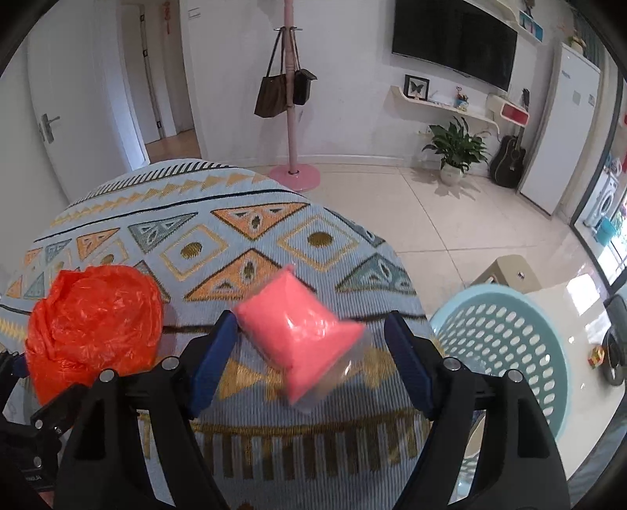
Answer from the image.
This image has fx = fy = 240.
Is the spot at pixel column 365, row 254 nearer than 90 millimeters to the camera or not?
Nope
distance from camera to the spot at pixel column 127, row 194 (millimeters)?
230 millimeters
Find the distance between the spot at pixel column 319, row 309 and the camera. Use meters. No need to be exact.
0.12 meters
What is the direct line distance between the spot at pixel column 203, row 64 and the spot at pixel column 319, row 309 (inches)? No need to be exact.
68 inches
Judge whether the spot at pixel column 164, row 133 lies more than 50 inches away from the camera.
Yep
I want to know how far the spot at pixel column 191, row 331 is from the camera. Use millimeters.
130 millimeters
